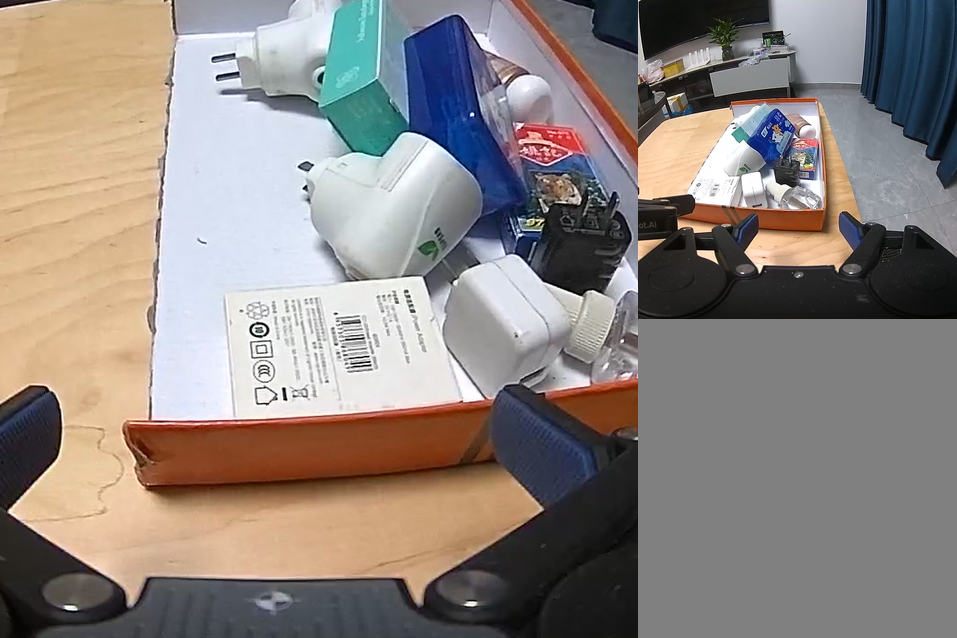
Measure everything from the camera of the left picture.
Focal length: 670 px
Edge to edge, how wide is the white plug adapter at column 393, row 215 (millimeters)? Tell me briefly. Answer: Approximately 68mm.
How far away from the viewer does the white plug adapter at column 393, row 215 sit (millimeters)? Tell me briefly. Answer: Maybe 250mm.
